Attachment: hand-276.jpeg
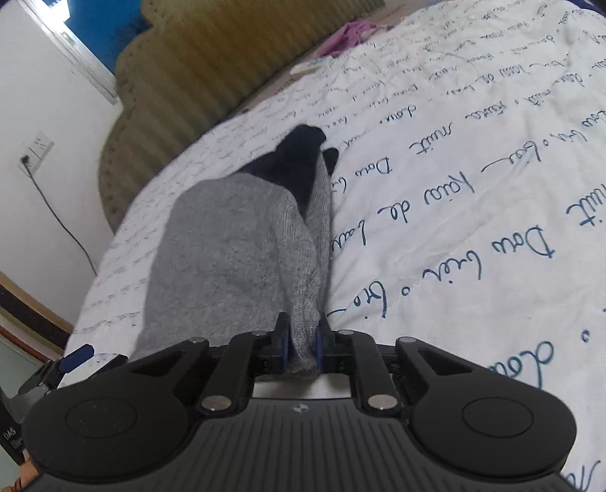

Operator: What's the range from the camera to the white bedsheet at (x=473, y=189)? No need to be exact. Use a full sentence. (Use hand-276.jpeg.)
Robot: The white bedsheet at (x=473, y=189) is at a depth of 163 mm.
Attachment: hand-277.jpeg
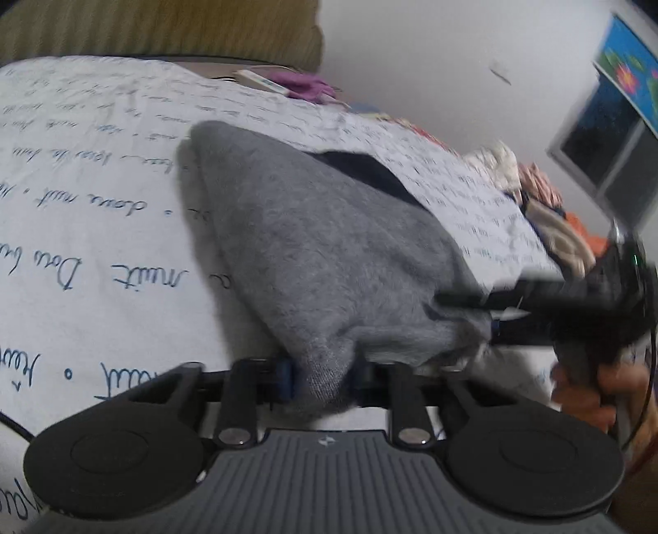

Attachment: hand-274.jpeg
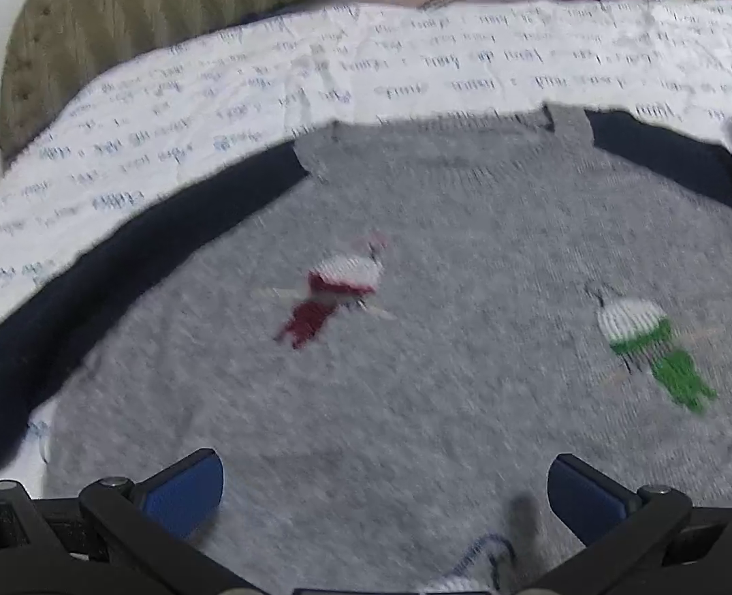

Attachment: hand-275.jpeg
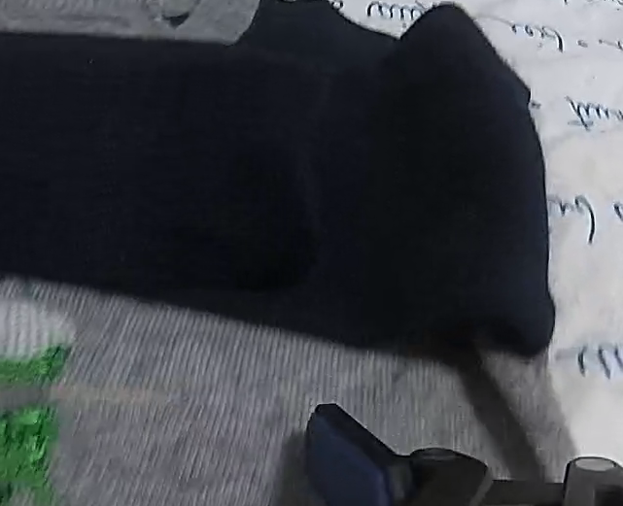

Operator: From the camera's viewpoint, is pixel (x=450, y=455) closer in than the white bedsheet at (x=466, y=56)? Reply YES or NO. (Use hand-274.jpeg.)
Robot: YES
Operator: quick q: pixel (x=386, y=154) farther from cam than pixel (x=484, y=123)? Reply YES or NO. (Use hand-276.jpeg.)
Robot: YES
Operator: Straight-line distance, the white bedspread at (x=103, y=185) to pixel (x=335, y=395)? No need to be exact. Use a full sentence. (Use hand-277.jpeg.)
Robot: The distance of the white bedspread at (x=103, y=185) from pixel (x=335, y=395) is about 218 mm.
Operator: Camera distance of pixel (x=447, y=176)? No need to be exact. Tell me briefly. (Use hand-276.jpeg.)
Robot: The depth of pixel (x=447, y=176) is 183 mm.
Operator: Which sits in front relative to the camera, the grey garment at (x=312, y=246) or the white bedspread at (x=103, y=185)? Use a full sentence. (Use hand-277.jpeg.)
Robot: In the comparison between the grey garment at (x=312, y=246) and the white bedspread at (x=103, y=185), the closer to the camera is the grey garment.
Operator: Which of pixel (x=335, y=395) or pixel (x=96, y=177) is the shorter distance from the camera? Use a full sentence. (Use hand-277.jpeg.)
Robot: From the camera's viewpoint, the closer of pixel (x=335, y=395) and pixel (x=96, y=177) is pixel (x=335, y=395).
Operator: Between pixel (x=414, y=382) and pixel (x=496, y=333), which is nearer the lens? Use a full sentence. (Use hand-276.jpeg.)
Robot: Weighing pixel (x=496, y=333) against pixel (x=414, y=382) for camera distance, the nearer is pixel (x=414, y=382).
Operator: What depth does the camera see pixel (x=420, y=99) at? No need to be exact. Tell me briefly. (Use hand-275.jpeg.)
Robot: From the lens, pixel (x=420, y=99) is about 236 mm away.
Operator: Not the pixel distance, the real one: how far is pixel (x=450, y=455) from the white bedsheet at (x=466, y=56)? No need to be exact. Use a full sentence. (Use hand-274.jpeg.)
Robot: The white bedsheet at (x=466, y=56) lies at a distance from pixel (x=450, y=455) of about 426 mm.
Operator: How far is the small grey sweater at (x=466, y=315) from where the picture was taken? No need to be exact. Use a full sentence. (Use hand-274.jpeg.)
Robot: From the lens, the small grey sweater at (x=466, y=315) is about 226 mm away.
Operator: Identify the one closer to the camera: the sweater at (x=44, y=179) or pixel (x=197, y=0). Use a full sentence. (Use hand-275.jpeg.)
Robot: In the comparison between the sweater at (x=44, y=179) and pixel (x=197, y=0), the closer to the camera is the sweater at (x=44, y=179).
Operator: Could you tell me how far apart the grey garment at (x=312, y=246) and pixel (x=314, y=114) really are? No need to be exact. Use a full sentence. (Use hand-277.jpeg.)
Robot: The estimated distance from pixel (x=314, y=114) to the grey garment at (x=312, y=246) is 534 mm.
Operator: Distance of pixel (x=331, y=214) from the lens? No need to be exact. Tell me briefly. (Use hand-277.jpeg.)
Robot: Measured from the camera, pixel (x=331, y=214) is 182 mm away.
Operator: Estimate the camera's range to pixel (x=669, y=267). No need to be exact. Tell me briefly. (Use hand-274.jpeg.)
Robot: Looking through the camera, pixel (x=669, y=267) is about 229 mm away.
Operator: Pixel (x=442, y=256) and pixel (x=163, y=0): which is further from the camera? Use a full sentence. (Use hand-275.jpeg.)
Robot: From the camera's viewpoint, the farther of pixel (x=442, y=256) and pixel (x=163, y=0) is pixel (x=163, y=0).
